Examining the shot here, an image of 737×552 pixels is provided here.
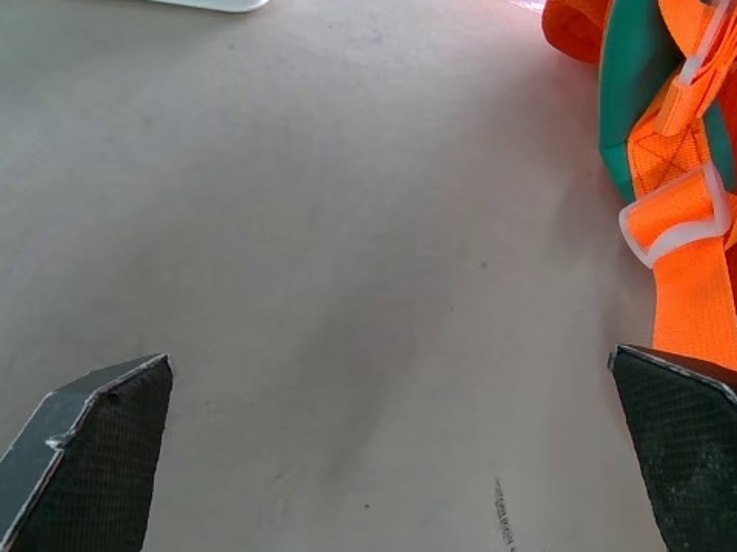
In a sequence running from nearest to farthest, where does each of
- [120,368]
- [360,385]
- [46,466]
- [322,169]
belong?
[46,466] → [120,368] → [360,385] → [322,169]

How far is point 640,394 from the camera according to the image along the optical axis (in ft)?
0.308

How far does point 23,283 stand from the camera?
0.515 feet

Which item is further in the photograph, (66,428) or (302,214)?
(302,214)

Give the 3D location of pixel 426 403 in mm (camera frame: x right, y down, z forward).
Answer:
(15, 33, 158)

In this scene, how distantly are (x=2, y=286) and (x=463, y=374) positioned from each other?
12.6 cm

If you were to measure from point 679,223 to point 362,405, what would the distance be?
109mm

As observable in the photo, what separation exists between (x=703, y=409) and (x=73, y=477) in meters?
0.077

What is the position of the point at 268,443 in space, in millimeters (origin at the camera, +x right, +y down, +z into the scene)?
(-24, 40, 143)

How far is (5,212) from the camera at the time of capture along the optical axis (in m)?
0.170

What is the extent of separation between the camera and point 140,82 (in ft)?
0.705

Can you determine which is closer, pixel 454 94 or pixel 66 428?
pixel 66 428

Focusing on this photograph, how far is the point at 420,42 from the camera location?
0.257 meters

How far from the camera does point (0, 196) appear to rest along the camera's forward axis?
173 millimetres

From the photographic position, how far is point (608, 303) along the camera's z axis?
0.189 metres

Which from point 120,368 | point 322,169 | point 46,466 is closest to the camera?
point 46,466

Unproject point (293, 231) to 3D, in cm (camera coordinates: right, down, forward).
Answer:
(-2.3, -1.4, 18.6)

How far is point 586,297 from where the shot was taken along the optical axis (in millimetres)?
189

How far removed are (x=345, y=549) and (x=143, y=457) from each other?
0.065m

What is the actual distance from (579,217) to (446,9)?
0.123m

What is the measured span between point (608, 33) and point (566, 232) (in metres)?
0.063

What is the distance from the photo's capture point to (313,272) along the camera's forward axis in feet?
0.584

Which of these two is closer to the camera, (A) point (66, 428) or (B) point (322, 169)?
(A) point (66, 428)
